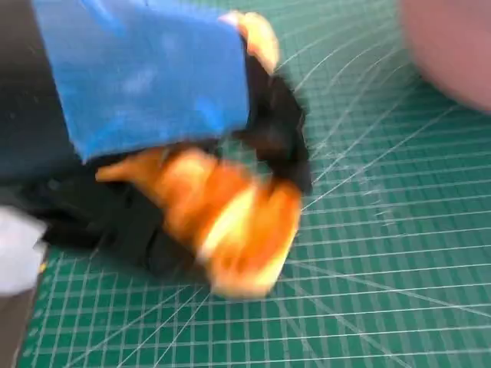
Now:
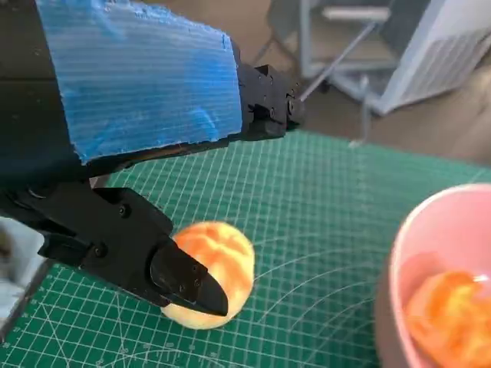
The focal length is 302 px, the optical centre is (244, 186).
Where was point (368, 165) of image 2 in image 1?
out of view
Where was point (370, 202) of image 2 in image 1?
out of view
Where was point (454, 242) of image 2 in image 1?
out of view
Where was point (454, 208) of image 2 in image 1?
out of view
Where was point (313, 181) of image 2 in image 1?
out of view
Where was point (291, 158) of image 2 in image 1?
out of view
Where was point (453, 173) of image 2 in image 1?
out of view
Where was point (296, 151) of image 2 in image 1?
out of view
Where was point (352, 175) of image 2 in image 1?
out of view
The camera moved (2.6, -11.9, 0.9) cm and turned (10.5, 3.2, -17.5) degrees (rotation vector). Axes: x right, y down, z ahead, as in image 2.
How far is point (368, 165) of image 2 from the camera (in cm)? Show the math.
Match in image 1: out of view, so can't triangulate
Depth by eye ≈ 35.6 cm
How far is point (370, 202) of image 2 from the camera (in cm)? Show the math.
Match in image 1: out of view, so can't triangulate
Depth by eye ≈ 32.0 cm
